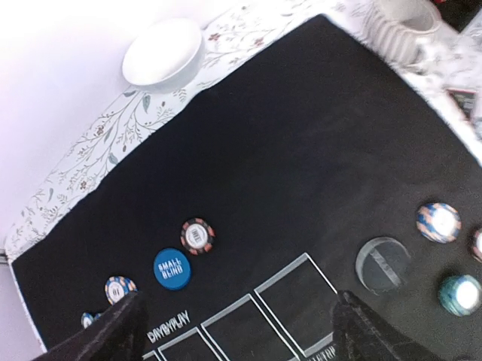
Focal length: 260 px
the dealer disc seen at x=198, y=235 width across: 4 cm.
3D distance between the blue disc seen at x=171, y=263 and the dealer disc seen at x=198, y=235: 5 cm.
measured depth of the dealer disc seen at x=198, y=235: 29 cm.
